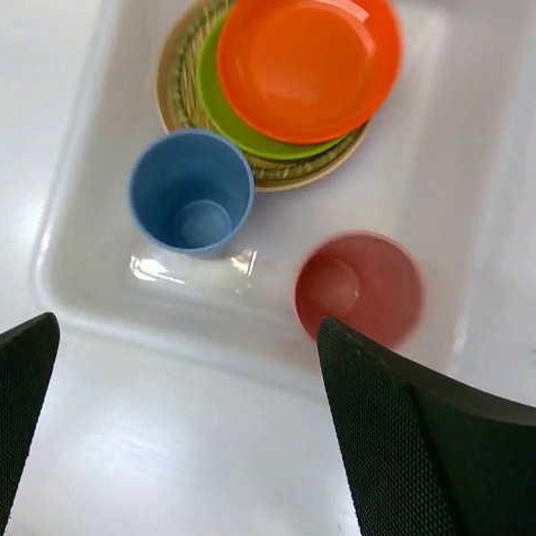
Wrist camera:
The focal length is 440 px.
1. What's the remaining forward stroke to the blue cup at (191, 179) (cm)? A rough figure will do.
about 22 cm
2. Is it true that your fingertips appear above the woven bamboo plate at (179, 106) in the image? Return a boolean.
false
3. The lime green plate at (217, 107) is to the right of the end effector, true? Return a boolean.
true
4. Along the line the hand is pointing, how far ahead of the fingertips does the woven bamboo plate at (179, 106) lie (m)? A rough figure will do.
about 0.28 m
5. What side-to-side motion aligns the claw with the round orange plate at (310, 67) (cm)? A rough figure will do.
right by 10 cm
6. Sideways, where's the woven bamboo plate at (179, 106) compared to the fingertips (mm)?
left by 17 mm
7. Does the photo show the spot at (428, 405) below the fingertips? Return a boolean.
true
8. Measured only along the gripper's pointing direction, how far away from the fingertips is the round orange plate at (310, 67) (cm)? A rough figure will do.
about 29 cm
